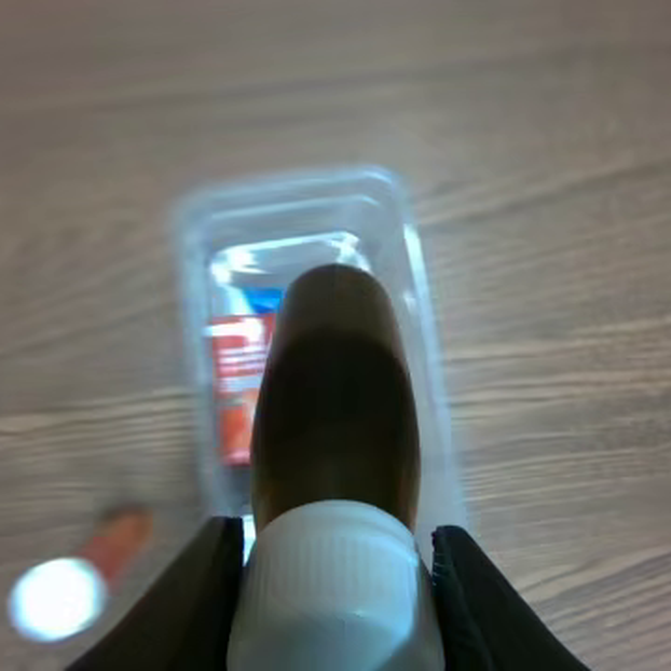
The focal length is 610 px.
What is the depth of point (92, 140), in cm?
42.8
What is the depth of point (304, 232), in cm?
43.5
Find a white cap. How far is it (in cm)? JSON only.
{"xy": [334, 608], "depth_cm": 7.1}
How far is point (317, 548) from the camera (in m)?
0.078
